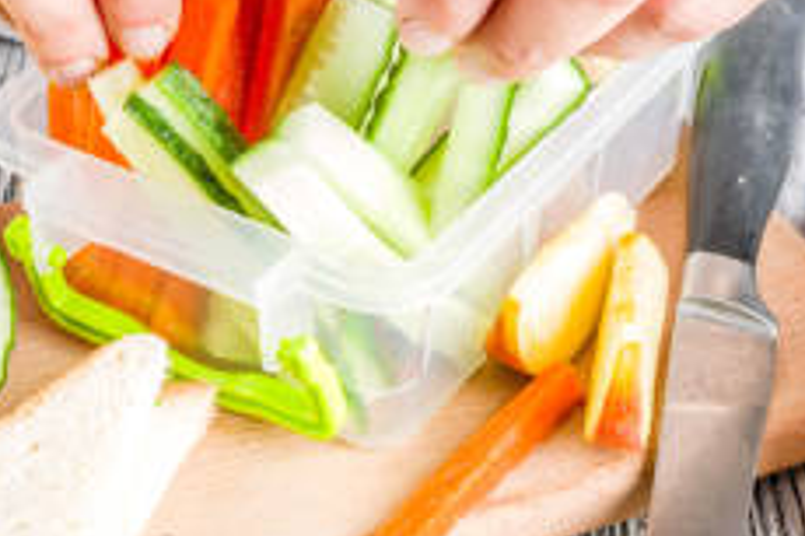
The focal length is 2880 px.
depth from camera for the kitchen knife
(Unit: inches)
24.9 in
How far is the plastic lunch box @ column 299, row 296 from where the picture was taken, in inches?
24.9 in
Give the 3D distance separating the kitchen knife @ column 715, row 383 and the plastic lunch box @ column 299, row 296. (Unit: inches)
3.7 in
